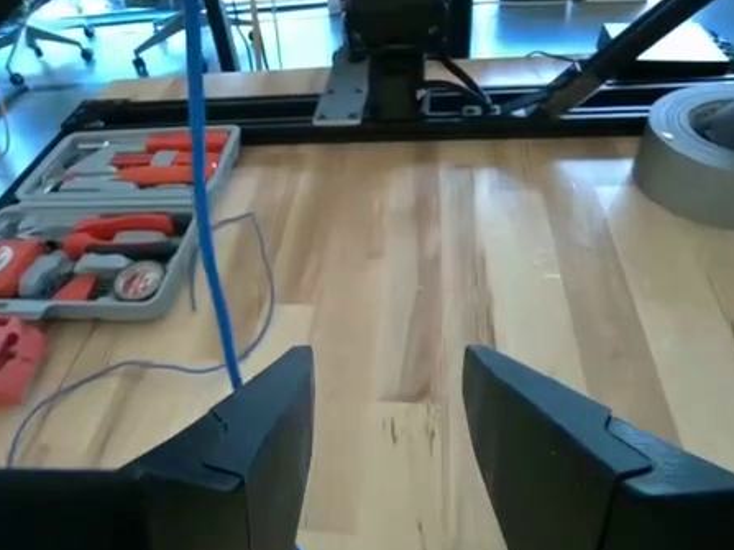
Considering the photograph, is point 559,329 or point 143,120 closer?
point 559,329

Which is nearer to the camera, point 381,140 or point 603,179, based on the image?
point 603,179

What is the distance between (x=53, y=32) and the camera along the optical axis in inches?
114.62

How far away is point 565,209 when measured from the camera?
45.0cm

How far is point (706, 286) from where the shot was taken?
382 mm

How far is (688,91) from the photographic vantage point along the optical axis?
1.547 feet

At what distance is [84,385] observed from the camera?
35.4 centimetres

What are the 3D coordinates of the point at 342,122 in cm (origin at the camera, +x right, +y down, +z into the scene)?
(-2.6, -15.4, 53.9)

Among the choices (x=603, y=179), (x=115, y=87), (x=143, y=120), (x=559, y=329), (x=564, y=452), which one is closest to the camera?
(x=564, y=452)

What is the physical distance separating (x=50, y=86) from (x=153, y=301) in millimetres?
3072

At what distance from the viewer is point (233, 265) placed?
43.0 centimetres

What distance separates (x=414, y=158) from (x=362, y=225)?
0.11 metres

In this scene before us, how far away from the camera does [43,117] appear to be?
2.53m

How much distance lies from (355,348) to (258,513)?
0.30m

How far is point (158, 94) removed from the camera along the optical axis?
2.105 feet

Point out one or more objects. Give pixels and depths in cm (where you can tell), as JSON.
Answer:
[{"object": "tool tray", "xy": [102, 206], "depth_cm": 46.8}, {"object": "cords", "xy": [204, 230]}]

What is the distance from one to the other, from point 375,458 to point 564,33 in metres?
2.68

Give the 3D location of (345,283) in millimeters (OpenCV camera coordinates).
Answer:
(-17, 6, 407)
